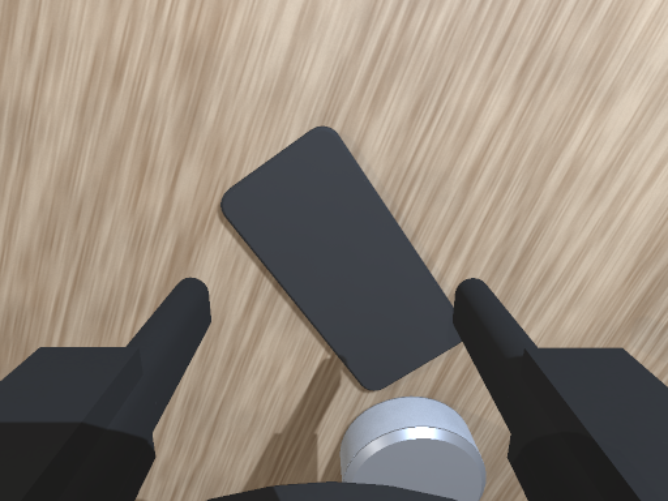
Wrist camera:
**Question:** What's the spatial distance between the phone at (342,258) and the can at (414,449), in mm?
**Answer:** 114

**Question:** please estimate depth for the can at (414,449)
Report lengths in mm.
**Answer:** 253

**Question:** Give the depth of the phone at (342,258) relative to the camera. Report lengths in mm.
**Answer:** 241

**Question:** Checking: how far is the surface at (213,475) from my camera right now, in mm?
**Answer:** 297

**Question:** From the surface at (479,174), how far is the surface at (381,33), in mm?
**Answer:** 86

